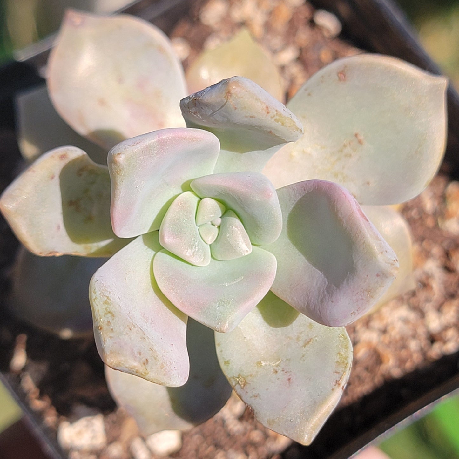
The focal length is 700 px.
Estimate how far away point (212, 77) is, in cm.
9.8
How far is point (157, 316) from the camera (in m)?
0.074
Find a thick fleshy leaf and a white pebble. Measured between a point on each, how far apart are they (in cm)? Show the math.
Thick fleshy leaf: at (367, 130), depth ≈ 8.1 cm
White pebble: at (83, 434), depth ≈ 10.7 cm
Difference across the image ≈ 5.7 cm
Depth difference = 10.7 - 8.1 = 2.6 cm
Distance = √(difference across the image² + depth difference²) = √(5.7² + 2.6²) = 6.3 cm
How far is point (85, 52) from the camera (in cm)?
8.8
